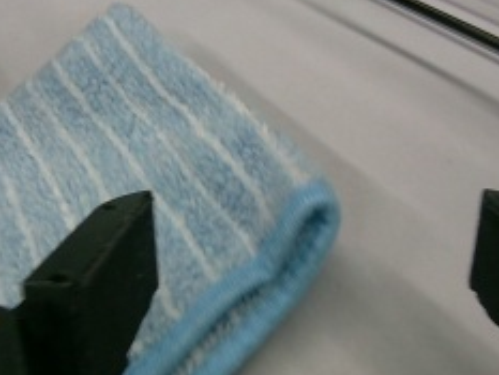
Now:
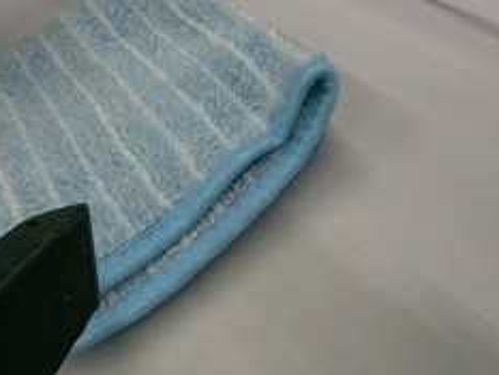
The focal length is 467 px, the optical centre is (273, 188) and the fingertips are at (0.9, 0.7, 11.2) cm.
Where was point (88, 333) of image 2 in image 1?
out of view
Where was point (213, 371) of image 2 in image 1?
out of view
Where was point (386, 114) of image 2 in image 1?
[393, 223]
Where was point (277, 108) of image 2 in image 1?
[267, 233]
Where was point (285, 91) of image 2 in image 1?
[278, 216]
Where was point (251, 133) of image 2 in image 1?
[237, 261]
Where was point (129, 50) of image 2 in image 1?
[103, 130]
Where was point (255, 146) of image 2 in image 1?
[241, 283]
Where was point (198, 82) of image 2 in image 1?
[177, 186]
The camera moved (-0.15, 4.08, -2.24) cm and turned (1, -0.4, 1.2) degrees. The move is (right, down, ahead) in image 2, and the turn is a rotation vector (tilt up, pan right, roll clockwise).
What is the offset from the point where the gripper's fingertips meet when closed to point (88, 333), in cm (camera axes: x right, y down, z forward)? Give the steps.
In image 1: out of view, so can't triangulate
Depth ≈ 13.5 cm
Right of the camera = (x − centre x) × depth ÷ focal length = (88 − 273) × 13.5 ÷ 467 = -5.3 cm
Down from the camera = (y − centre y) × depth ÷ focal length = (333 − 188) × 13.5 ÷ 467 = 4.2 cm
From the fingertips = (right, down, depth) − fingertips = (-5.3, 4.2, 13.5) − (0.9, 0.7, 11.2) = (-6.2, 3.5, 2.3) cm
Is that point where the fingertips would close? no
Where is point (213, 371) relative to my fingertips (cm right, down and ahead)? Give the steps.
In image 1: out of view, so can't triangulate
Depth ≈ 13.3 cm
Right of the camera = (x − centre x) × depth ÷ focal length = (213 − 273) × 13.3 ÷ 467 = -1.7 cm
Down from the camera = (y − centre y) × depth ÷ focal length = (371 − 188) × 13.3 ÷ 467 = 5.2 cm
From the fingertips = (right, down, depth) − fingertips = (-1.7, 5.2, 13.3) − (0.9, 0.7, 11.2) = (-2.6, 4.5, 2.1) cm
Is that point where the fingertips would close? no
